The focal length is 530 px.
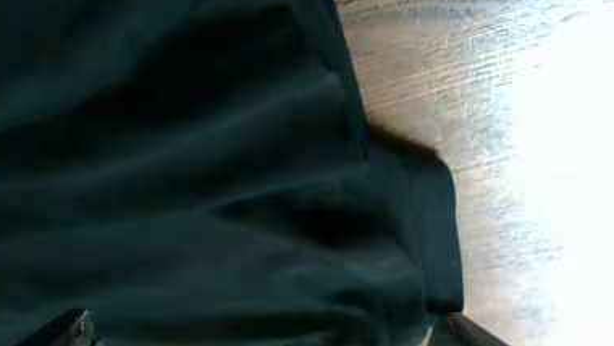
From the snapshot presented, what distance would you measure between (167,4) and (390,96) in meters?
0.096

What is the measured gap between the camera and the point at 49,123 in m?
0.202

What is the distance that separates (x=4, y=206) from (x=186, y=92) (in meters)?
0.122

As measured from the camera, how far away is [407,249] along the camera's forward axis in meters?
0.263

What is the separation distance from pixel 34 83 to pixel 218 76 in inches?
2.94

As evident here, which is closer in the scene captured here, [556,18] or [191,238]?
[556,18]

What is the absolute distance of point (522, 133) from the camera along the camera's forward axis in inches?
9.13

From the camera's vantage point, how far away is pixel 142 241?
26.5cm

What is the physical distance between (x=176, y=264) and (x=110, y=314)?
68mm

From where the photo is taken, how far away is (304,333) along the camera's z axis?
1.024 ft

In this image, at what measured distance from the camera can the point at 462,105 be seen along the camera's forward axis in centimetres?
22.2

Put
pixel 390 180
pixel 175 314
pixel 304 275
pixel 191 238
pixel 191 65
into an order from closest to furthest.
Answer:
pixel 191 65
pixel 390 180
pixel 191 238
pixel 304 275
pixel 175 314

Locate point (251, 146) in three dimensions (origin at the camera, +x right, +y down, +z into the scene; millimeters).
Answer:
(-23, -11, 211)

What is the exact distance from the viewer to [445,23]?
0.197 m

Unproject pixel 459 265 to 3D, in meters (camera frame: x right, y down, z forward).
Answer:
(0.079, 0.048, 0.286)

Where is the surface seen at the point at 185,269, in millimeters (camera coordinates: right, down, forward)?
(-66, 52, 281)

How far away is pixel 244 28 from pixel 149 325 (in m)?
0.212

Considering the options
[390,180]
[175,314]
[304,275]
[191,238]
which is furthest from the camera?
[175,314]

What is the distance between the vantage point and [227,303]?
30.3cm

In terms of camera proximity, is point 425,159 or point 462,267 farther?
point 462,267

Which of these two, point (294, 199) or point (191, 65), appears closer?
point (191, 65)

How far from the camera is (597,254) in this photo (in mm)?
284

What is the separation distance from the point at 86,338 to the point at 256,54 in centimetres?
11.2
